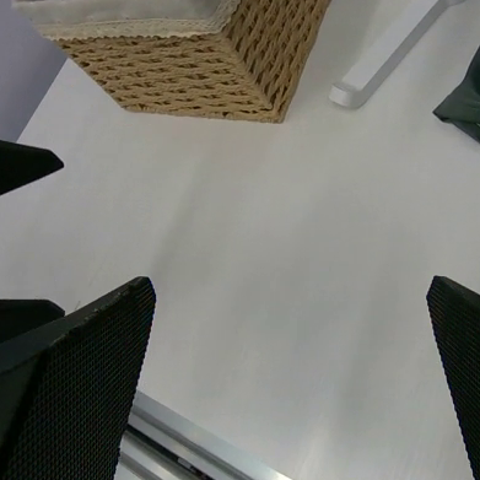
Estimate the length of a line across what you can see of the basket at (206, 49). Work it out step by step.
True size: about 30.5 cm
Opposite edges: (34, 25), (319, 25)
Size in the image = 319 - 34 = 285 px
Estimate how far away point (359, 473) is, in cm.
36.2
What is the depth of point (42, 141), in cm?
68.6
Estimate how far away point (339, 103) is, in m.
0.480
